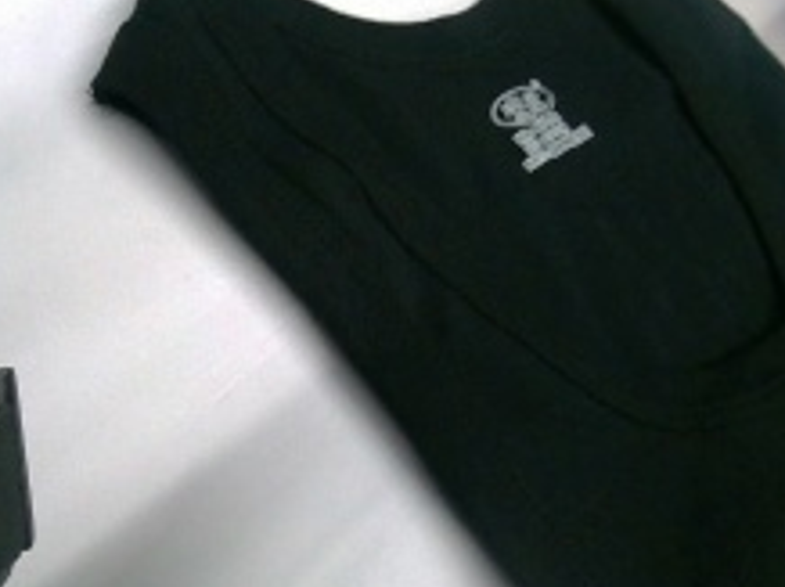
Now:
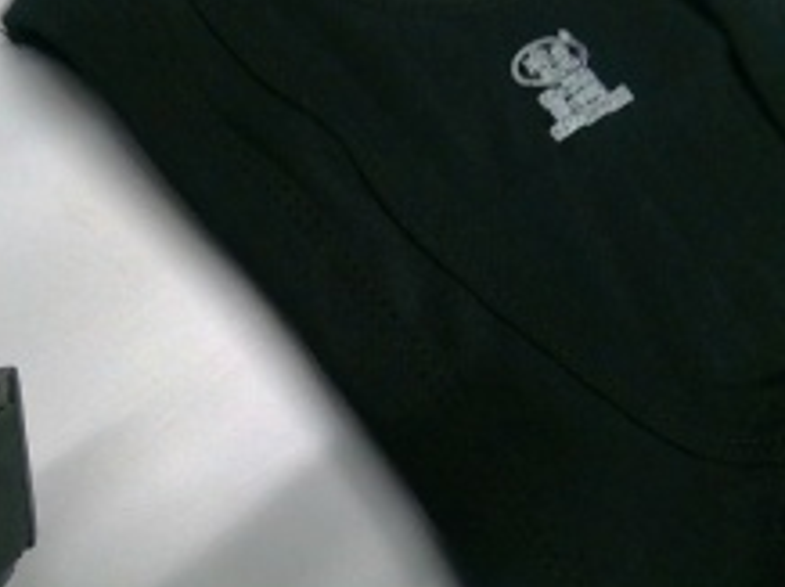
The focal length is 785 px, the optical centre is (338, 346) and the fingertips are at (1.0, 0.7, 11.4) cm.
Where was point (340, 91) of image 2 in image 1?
[352, 135]
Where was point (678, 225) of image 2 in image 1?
[630, 239]
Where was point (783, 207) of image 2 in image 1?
[719, 223]
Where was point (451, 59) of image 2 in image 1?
[441, 106]
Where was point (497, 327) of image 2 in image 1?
[481, 322]
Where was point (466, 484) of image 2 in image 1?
[455, 441]
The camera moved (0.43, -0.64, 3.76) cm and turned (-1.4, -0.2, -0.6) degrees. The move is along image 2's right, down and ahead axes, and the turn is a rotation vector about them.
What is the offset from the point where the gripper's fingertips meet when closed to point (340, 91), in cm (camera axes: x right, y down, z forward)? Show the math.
Same point in image 1: (352, 135)
Lens distortion: small
Corrected for the turn = (352, 135) rotated by (1.4, 0.2, 0.6) degrees = (357, 114)
Disparity in y = 114 - 91 = 23 px
Pixels from centre = 114 - 346 = -232 px
Depth = (focal length * move down - pixels from centre * move ahead) / disparity = (785 * (-0.64) - (-232) * 3.76) / 23 = (-502.4 - (-872.32)) / 23 = 369.92 / 23 = 16.1 cm
Right of the camera = (x - centre x) * depth / focal length = (340 - 338) * 16.1 / 785 = 0.0 cm
Down from the camera = (y - centre y) * depth / focal length = (91 - 346) * 16.1 / 785 = -5.2 cm
From the fingertips = (right, down, depth) - fingertips = (0.0, -5.2, 16.1) - (1.0, 0.7, 11.4) = (-1.0, -5.9, 4.7) cm
Would the fingertips close on that exact spot? no
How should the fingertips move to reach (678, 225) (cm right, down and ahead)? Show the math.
Same point in image 1: (630, 239)
Lens distortion: small
Corrected for the turn = (630, 239) rotated by (1.4, 0.2, 0.6) degrees = (635, 222)
Disparity in x = 635 - 678 = -43 px
Pixels from centre = 635 - 338 = 297 px
Depth = (focal length * move right - pixels from centre * move ahead) / disparity = (785 * 0.43 - 297 * 3.76) / (-43) = (337.55 - 1116.72) / (-43) = -779.17 / (-43) = 18.1 cm
Right of the camera = (x - centre x) * depth / focal length = (678 - 338) * 18.1 / 785 = 7.8 cm
Down from the camera = (y - centre y) * depth / focal length = (225 - 346) * 18.1 / 785 = -2.8 cm
From the fingertips = (right, down, depth) - fingertips = (7.8, -2.8, 18.1) - (1.0, 0.7, 11.4) = (6.8, -3.5, 6.7) cm
Would the fingertips close on that exact spot? no
